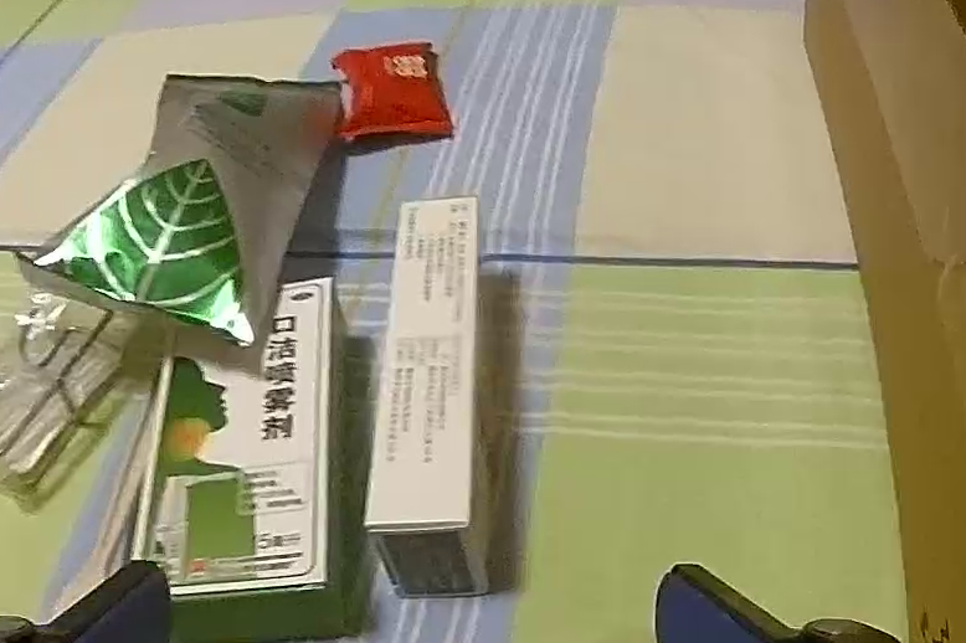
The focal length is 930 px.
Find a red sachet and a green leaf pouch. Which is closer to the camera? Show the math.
Red sachet: pixel (390, 82), depth ≈ 38.5 cm
Green leaf pouch: pixel (190, 240), depth ≈ 29.0 cm
Compare the depths: 29.0 < 38.5
Closer: green leaf pouch
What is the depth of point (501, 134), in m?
0.38
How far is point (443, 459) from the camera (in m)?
0.24
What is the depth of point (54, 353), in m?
0.31
